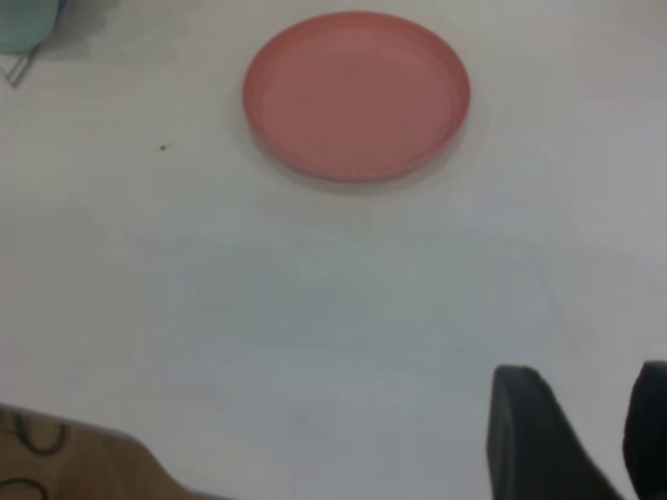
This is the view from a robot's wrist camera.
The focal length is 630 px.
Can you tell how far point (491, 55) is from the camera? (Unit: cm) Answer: 61.8
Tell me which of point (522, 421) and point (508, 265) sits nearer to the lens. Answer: point (522, 421)
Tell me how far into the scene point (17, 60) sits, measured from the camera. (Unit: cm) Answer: 63.4
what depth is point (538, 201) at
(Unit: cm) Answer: 52.6
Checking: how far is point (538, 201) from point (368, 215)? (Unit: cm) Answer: 14.1
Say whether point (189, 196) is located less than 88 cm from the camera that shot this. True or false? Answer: True.
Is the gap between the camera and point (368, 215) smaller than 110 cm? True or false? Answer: True.
